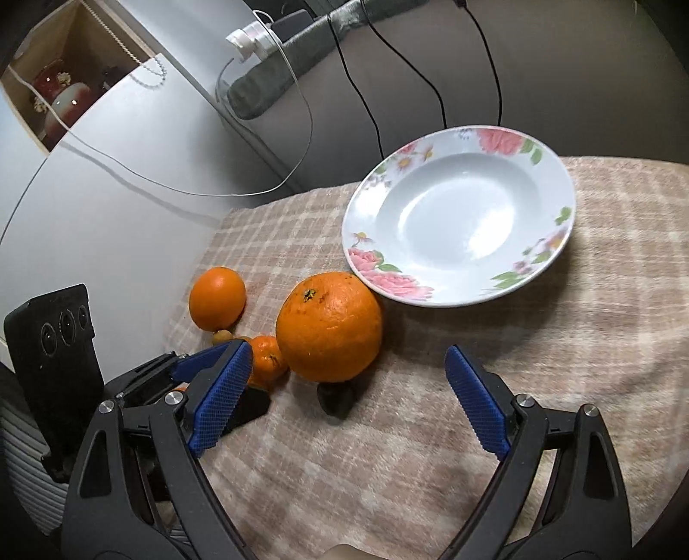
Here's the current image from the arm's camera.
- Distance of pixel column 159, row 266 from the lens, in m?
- Pixel column 159, row 266 sits about 0.387 m away.
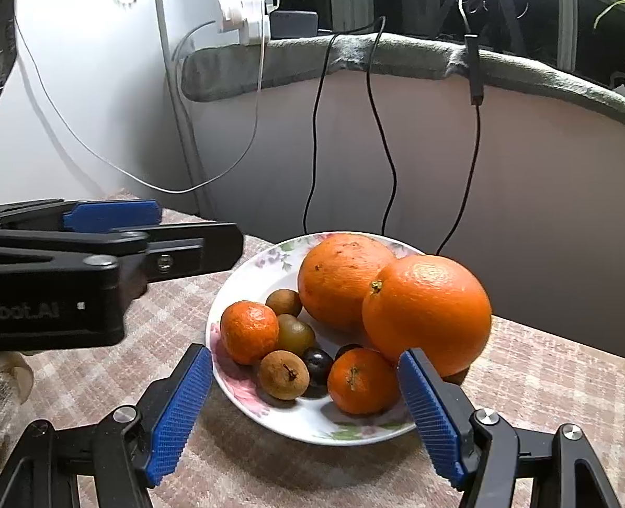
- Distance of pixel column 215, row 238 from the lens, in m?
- Pixel column 215, row 238 sits about 0.112 m away.
